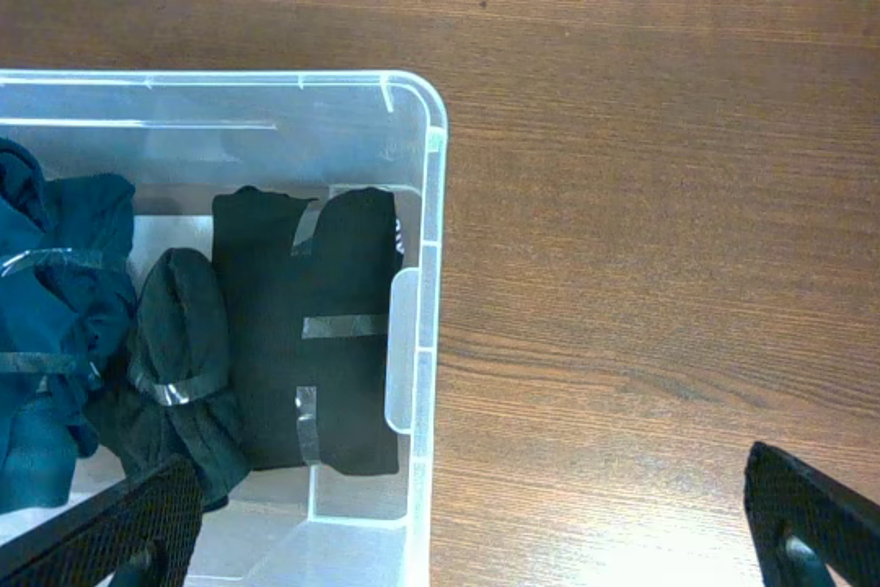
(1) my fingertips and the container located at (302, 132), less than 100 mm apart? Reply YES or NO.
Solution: NO
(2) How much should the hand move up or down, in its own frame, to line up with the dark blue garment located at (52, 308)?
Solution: down by 72 mm
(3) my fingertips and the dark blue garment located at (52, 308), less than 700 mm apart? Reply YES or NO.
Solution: YES
